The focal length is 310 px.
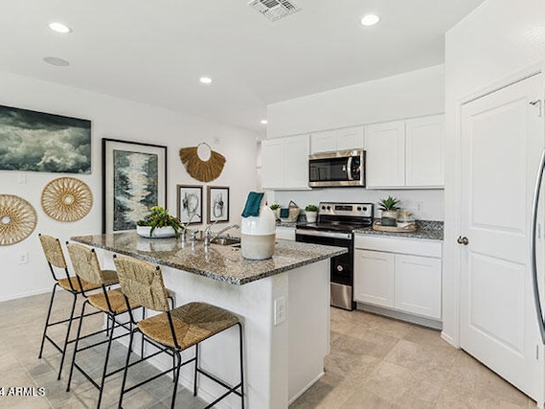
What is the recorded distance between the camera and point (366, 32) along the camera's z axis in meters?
2.73

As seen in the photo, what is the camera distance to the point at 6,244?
380cm

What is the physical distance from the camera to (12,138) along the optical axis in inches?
149

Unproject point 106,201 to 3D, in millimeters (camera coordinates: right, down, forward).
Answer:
(-2367, -42, 4569)

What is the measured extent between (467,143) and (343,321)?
2051mm

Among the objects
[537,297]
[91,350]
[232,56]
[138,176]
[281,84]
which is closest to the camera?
[537,297]

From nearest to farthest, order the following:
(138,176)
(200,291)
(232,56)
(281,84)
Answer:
(200,291) < (232,56) < (281,84) < (138,176)

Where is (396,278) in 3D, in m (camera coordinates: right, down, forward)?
(1.27, 0.76, 3.18)

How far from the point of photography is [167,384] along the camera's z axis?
7.05 feet

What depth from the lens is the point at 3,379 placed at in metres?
2.22

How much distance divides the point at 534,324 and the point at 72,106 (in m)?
5.34

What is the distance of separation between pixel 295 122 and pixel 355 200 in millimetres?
1509

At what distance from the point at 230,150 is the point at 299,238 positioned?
317 centimetres

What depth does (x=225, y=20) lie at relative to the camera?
260cm

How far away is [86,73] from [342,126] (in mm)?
3194

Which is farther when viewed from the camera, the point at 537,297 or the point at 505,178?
the point at 505,178

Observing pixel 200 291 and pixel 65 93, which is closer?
pixel 200 291

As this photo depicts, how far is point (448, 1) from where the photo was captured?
2296mm

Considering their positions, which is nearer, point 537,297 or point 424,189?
point 537,297

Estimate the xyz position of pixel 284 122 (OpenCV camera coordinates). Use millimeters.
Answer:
(196, -1267, 4824)

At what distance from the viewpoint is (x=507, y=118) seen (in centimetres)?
211

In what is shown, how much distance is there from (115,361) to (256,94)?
3582 millimetres

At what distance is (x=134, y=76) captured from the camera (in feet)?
12.6
